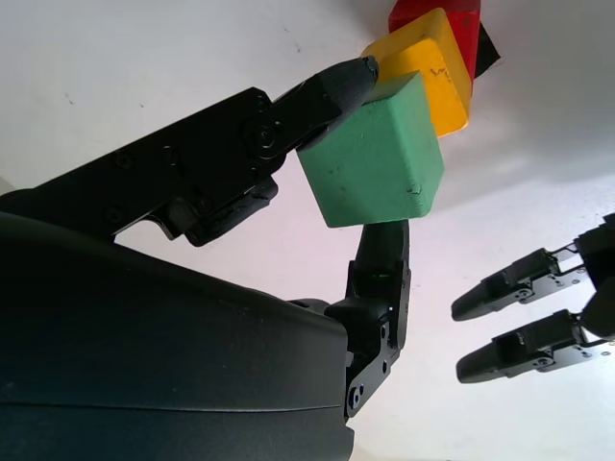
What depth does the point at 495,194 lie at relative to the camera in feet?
1.034

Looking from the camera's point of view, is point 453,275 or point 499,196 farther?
point 453,275

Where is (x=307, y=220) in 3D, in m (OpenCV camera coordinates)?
(-0.009, -0.012, 0.406)

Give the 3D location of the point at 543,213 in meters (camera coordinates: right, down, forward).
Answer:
(0.190, -0.015, 0.313)

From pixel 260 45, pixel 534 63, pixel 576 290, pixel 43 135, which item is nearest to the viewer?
pixel 534 63

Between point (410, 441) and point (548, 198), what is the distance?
1.928 ft

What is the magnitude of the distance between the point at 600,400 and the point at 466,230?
0.988 feet

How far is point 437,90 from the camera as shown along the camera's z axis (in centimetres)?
17.2

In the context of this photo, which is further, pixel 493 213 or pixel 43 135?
pixel 43 135

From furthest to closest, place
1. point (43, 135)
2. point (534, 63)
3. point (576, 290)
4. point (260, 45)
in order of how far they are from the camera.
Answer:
point (43, 135)
point (576, 290)
point (260, 45)
point (534, 63)

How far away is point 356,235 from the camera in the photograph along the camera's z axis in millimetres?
397

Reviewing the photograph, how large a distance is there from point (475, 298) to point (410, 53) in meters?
0.186

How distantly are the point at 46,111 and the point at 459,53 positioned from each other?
0.443 m

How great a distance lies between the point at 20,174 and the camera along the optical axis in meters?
0.519

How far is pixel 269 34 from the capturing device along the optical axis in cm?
28.4

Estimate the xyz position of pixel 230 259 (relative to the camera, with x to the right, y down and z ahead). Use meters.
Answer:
(-0.113, 0.037, 0.498)

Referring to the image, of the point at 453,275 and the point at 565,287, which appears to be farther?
the point at 453,275

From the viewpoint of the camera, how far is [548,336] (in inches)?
8.46

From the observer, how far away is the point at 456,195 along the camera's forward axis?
1.073ft

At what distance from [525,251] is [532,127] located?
124 mm

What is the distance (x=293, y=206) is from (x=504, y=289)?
21.7 centimetres

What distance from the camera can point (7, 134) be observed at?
0.468 meters

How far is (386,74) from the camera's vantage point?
176 millimetres
